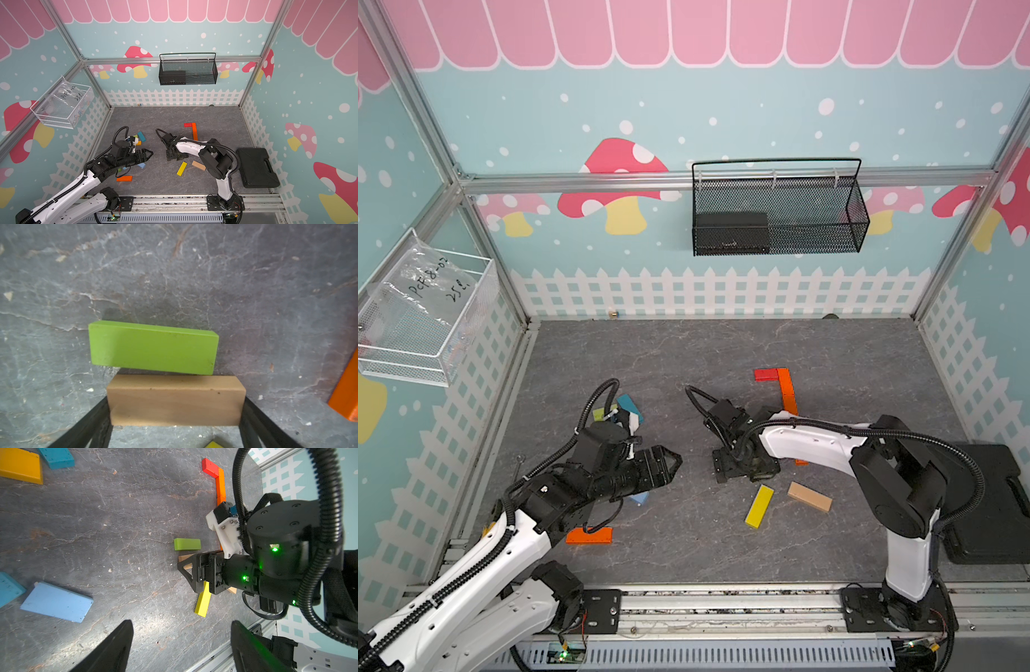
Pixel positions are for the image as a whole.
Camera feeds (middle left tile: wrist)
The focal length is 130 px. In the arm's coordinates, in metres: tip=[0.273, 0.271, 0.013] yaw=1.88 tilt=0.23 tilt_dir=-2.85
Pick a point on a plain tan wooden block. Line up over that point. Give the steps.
Plain tan wooden block: at (175, 400)
Going straight down, the gripper lands at: (176, 404)
Error right in the image ≈ -0.001 m
Error up in the image ≈ 0.011 m
Image right, in the arm's axes = (cos(yaw), sin(yaw)) = (cos(1.88), sin(1.88)) = (-0.304, 0.953)
Image up, in the arm's axes = (-sin(yaw), cos(yaw)) = (-0.953, -0.304)
Move = error right · image right + error up · image up = -0.001 · (-0.304, 0.953) + 0.011 · (-0.953, -0.304) = (-0.010, -0.004) m
Target = tip + move = (0.273, 0.271) + (-0.010, -0.004) = (0.263, 0.267) m
Distance to move = √((-0.010)² + (-0.004)²) = 0.011 m
Lined up before the move (within 0.02 m)? 0.011 < 0.02, so yes
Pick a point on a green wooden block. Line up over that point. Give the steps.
Green wooden block: at (152, 348)
Going straight down, the gripper lands at: (176, 404)
Error right in the image ≈ -0.015 m
Error up in the image ≈ 0.045 m
Image right, in the arm's axes = (cos(yaw), sin(yaw)) = (cos(1.88), sin(1.88)) = (-0.304, 0.953)
Image up, in the arm's axes = (-sin(yaw), cos(yaw)) = (-0.953, -0.304)
Move = error right · image right + error up · image up = -0.015 · (-0.304, 0.953) + 0.045 · (-0.953, -0.304) = (-0.038, -0.028) m
Target = tip + move = (0.273, 0.271) + (-0.038, -0.028) = (0.235, 0.243) m
Distance to move = √((-0.038)² + (-0.028)²) = 0.047 m
Lined up before the move (within 0.02 m)? 0.047 ≥ 0.02, so no
